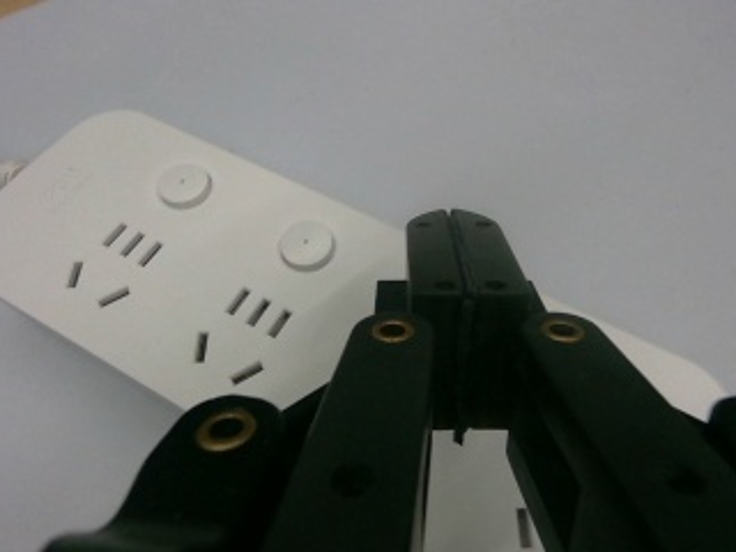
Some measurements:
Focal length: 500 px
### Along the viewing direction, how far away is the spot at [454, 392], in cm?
8.6 centimetres

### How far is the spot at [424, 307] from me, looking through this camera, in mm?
84 millimetres

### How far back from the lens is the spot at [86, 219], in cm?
14.9 centimetres

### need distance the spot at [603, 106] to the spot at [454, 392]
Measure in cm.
17.0 centimetres

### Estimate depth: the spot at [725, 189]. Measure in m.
0.178 metres

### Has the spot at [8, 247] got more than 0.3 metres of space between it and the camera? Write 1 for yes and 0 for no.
0

